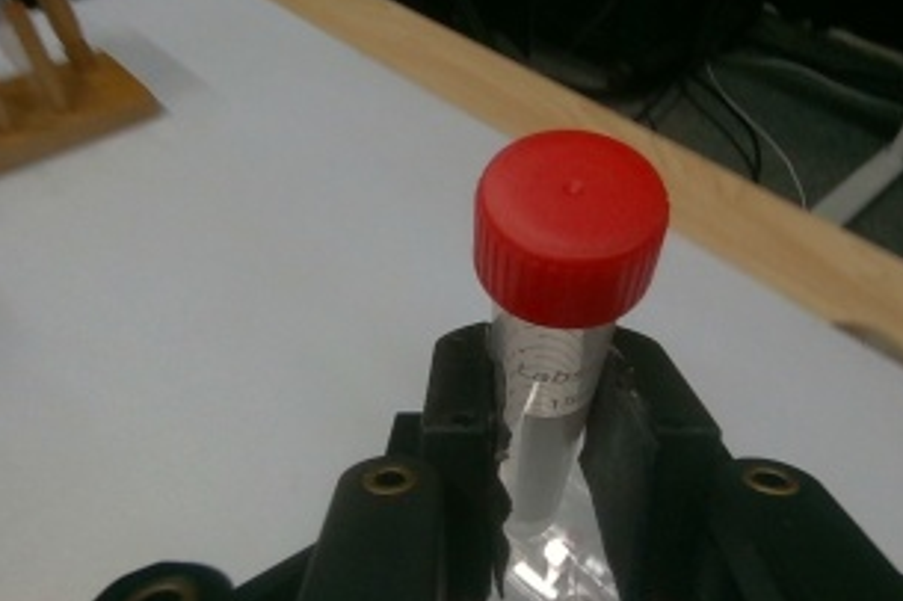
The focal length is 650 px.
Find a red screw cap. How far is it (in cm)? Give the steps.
Location: (569, 193)
Endpoints: (571, 131), (571, 327)
Span in the image = 327 - 131 = 196 px
Physical span ~ 2.1 cm
Depth = focal length * physical span / span in the image = 650 * 2.1 / 196 = 7.0 cm
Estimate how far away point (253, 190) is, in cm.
33.3
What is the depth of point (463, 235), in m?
0.32
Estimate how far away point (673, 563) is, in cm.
7.8
